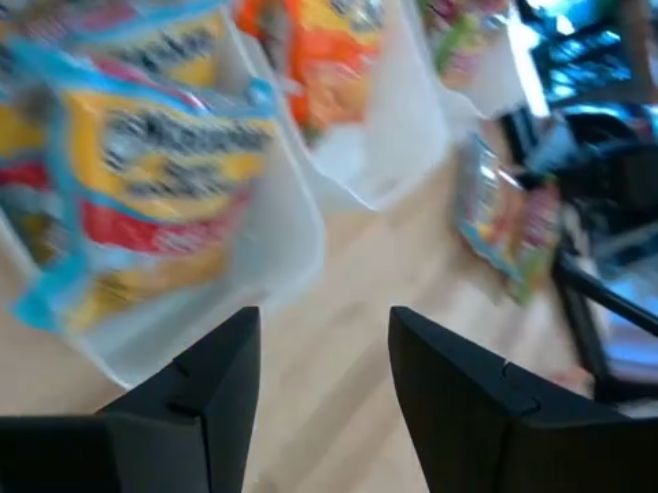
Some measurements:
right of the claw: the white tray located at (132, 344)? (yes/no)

No.

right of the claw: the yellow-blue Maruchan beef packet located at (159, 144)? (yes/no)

No.

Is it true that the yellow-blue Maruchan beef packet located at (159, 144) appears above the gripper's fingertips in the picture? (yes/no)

Yes.

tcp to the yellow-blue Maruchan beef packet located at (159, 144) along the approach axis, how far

About 8.5 centimeters.

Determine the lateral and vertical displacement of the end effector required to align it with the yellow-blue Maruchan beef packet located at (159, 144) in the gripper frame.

6.0 centimeters to the left; 3.5 centimeters up.

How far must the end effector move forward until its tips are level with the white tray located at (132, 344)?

About 12.7 centimeters.

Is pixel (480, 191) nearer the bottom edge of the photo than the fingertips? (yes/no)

No.

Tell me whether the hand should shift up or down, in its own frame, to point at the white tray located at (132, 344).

Down.

